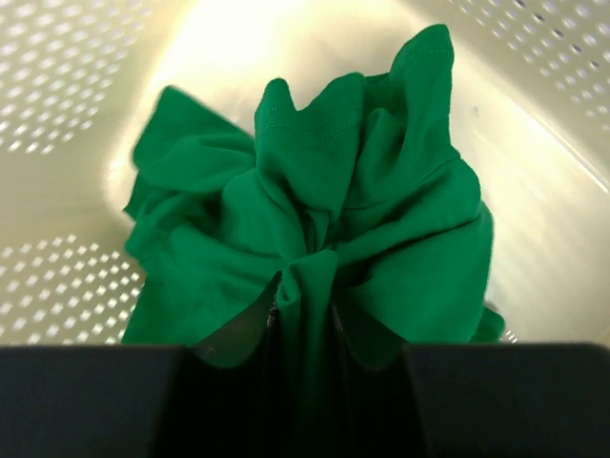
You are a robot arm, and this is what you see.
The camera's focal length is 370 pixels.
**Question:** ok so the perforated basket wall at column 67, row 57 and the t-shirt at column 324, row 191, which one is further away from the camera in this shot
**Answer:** perforated basket wall

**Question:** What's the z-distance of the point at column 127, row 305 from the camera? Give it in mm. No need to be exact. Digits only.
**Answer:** 231

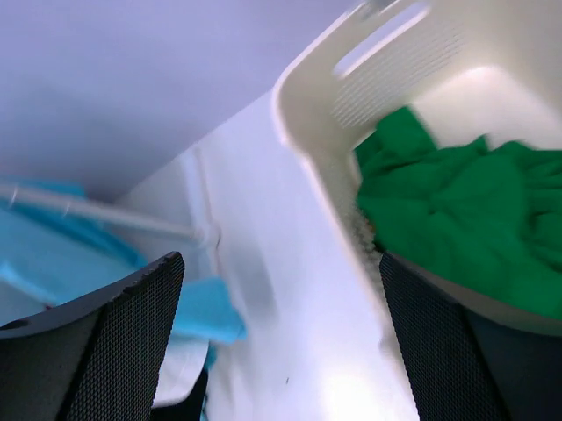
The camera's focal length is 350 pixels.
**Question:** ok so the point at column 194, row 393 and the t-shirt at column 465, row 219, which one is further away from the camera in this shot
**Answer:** point at column 194, row 393

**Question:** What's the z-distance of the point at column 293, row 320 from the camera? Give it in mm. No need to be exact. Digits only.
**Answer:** 505

